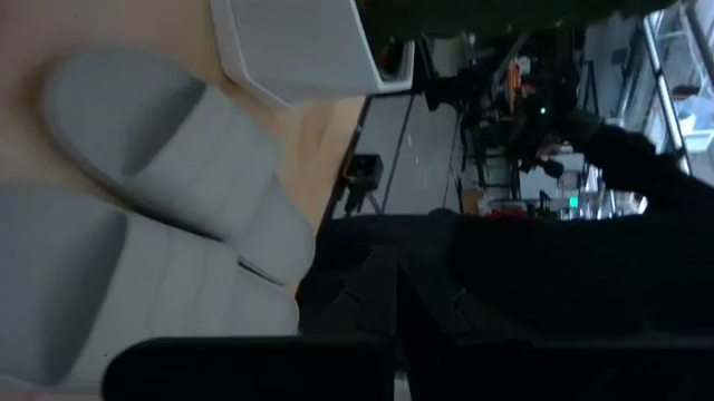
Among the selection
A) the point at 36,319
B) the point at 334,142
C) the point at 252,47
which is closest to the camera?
the point at 36,319

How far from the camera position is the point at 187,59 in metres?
0.280

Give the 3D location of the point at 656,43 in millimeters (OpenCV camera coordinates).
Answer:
(2754, -1482, 3316)

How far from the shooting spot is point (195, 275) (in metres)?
0.220

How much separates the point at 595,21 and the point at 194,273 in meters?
0.303

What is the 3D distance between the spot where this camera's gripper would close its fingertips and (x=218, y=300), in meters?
0.164

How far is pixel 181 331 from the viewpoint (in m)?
0.211

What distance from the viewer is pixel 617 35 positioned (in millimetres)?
3443

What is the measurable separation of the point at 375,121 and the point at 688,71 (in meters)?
2.977

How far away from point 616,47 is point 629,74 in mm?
291

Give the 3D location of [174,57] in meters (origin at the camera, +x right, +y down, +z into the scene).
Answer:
(-0.140, -0.110, 0.270)

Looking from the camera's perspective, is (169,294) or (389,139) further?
(389,139)

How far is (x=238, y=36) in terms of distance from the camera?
0.975ft

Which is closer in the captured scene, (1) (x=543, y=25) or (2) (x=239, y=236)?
(1) (x=543, y=25)

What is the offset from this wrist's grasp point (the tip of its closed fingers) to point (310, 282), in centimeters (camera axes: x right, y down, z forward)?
(-7.0, 7.8, 33.5)

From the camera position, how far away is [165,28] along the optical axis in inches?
10.33

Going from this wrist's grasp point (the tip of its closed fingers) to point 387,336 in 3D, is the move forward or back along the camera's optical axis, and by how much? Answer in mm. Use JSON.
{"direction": "back", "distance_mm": 52}

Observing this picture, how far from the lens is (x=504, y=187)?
3720mm

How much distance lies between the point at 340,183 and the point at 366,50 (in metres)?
0.255

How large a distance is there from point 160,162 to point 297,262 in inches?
7.31

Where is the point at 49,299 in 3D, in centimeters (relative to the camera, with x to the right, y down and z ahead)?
(-15.8, 4.9, 18.2)

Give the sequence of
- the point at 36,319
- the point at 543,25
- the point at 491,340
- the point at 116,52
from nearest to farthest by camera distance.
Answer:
the point at 491,340, the point at 36,319, the point at 116,52, the point at 543,25

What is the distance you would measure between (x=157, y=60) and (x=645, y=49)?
442.7cm

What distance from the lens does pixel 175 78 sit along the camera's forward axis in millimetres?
250

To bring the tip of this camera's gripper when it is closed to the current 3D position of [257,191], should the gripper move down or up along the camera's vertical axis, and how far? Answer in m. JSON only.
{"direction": "up", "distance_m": 0.028}

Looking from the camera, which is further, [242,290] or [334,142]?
[334,142]

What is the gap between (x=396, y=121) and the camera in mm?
2841
